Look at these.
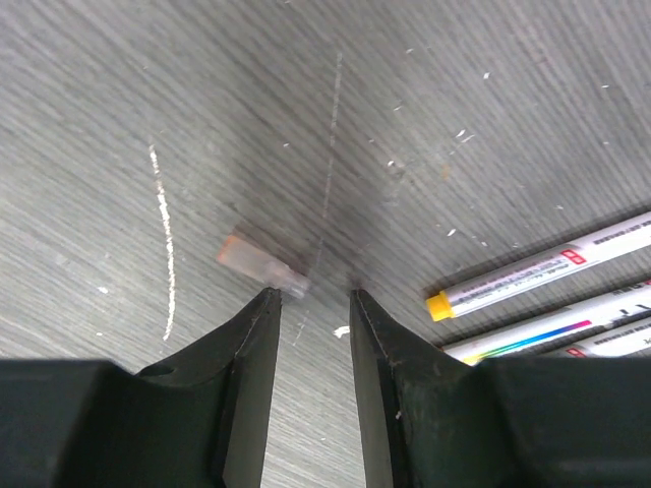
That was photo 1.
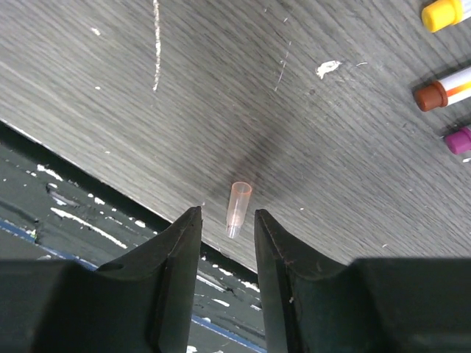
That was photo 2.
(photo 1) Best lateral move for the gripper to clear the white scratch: right.
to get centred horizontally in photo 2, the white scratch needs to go left.
